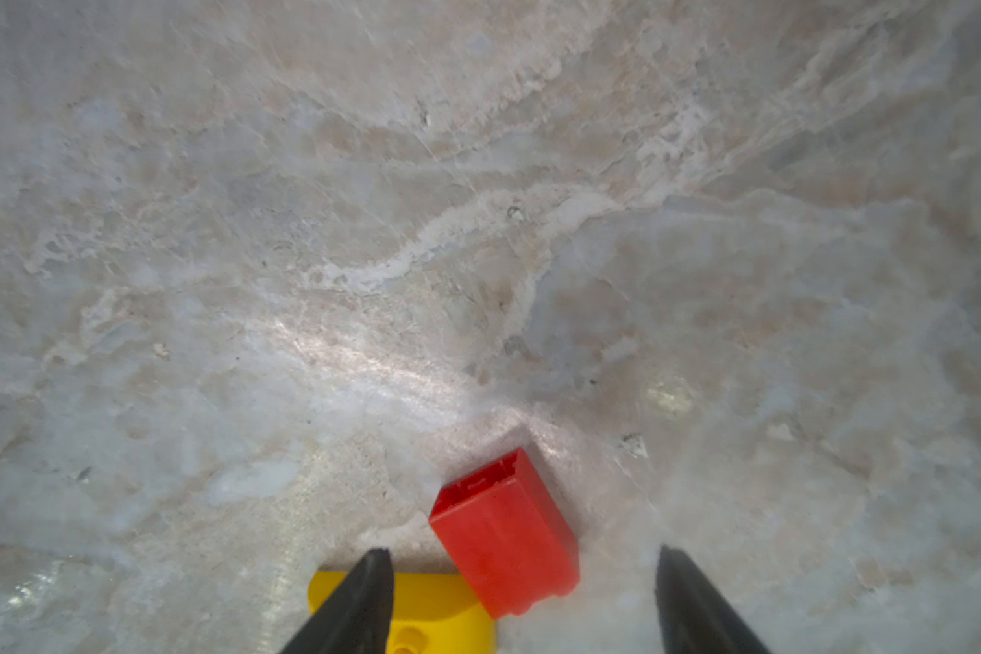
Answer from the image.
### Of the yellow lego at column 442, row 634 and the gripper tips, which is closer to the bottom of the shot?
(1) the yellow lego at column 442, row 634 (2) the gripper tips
(1)

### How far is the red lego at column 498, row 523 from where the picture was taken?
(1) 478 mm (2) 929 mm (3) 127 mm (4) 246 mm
(3)

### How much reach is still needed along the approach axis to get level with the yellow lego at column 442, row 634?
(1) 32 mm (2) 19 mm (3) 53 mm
(2)

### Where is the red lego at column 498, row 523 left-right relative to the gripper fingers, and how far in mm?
7 mm left

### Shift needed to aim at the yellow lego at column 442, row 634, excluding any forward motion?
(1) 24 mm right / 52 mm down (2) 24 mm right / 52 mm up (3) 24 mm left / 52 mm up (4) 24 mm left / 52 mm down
(4)

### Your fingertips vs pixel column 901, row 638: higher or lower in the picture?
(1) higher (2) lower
(1)

